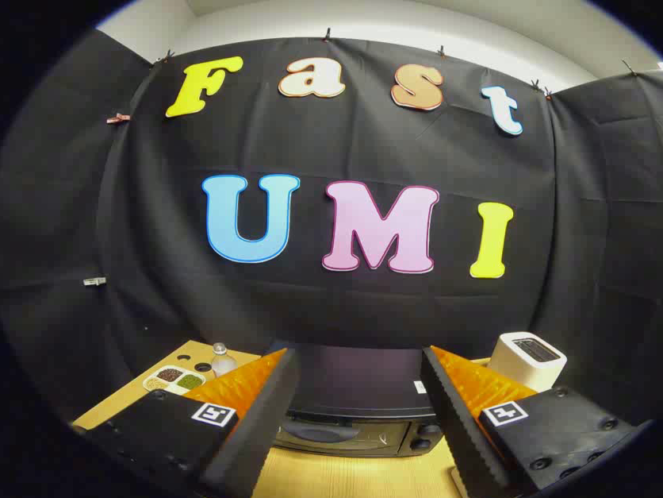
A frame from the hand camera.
Say which is more distant from the camera: the toaster oven at pixel (x=356, y=418) or pixel (x=434, y=73). Format: JSON -> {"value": "pixel (x=434, y=73)"}
Range to pixel (x=411, y=271)? Report lengths in cm. Format: JSON -> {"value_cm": 80.0}
Estimate how far from the lens pixel (x=345, y=392) is. Report lengths in cm. Format: JSON -> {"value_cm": 34.7}
So how far away from us is pixel (x=229, y=198) in this picture? Report lengths in cm. Format: JSON -> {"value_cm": 76.9}
